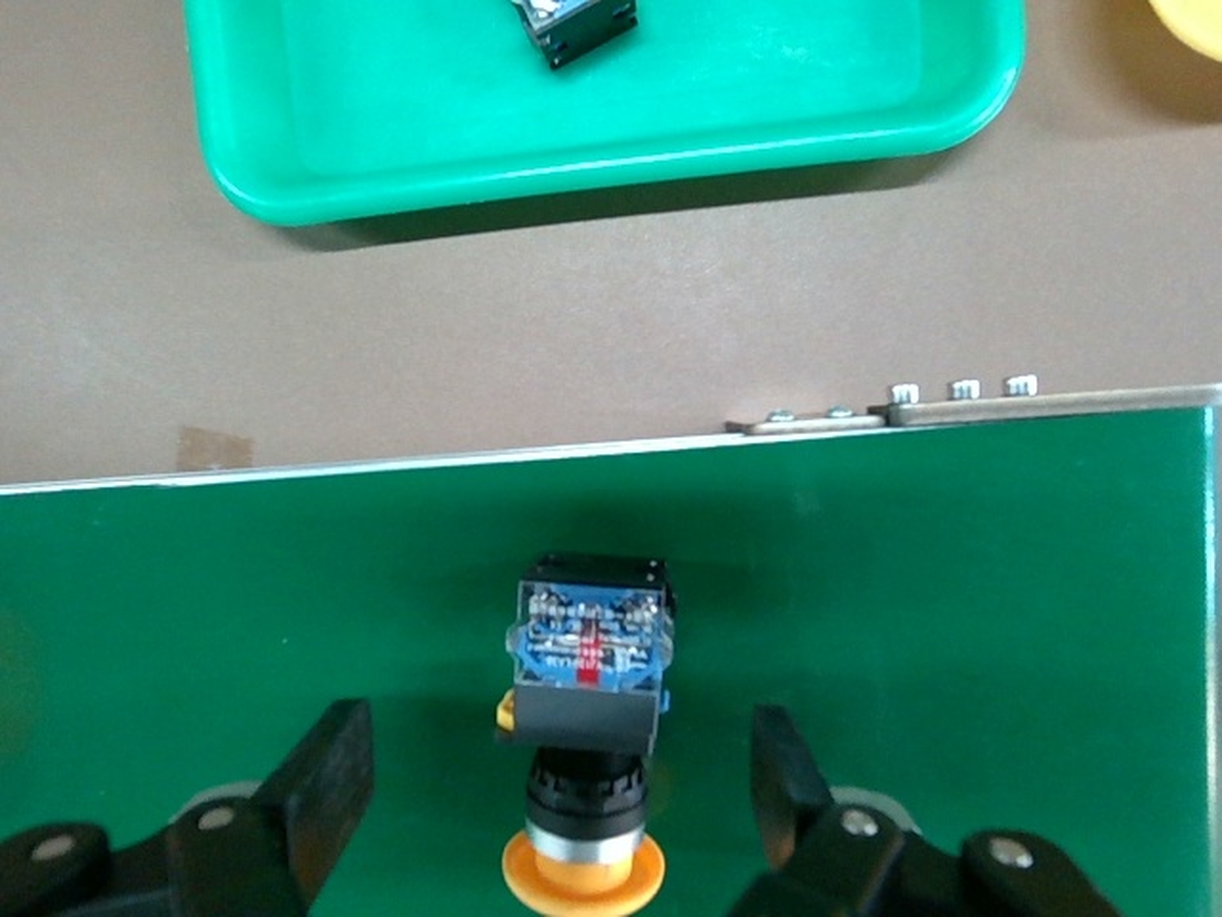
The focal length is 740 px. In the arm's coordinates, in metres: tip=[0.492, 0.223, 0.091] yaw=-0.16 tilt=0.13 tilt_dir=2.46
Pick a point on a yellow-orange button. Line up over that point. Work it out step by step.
Yellow-orange button: pixel (585, 883)
Where the gripper would land: (567, 731)
Gap right in the picture ≈ 0.006 m
Gap up in the picture ≈ -0.026 m
Picture right, in the arm's axes = (cos(yaw), sin(yaw)) = (cos(-0.16), sin(-0.16)) = (0.987, -0.159)
Picture up, in the arm's axes = (-sin(yaw), cos(yaw)) = (0.159, 0.987)
Move = gap right × picture right + gap up × picture up = 0.006 × (0.987, -0.159) + (-0.026) × (0.159, 0.987) = (0.002, -0.027) m
New position = tip + move = (0.492, 0.223) + (0.002, -0.027) = (0.494, 0.196) m
Distance to move = √(0.002² + (-0.027)²) = 0.027 m
Already lined up (within 0.02 m)? 0.027 ≥ 0.02, so no
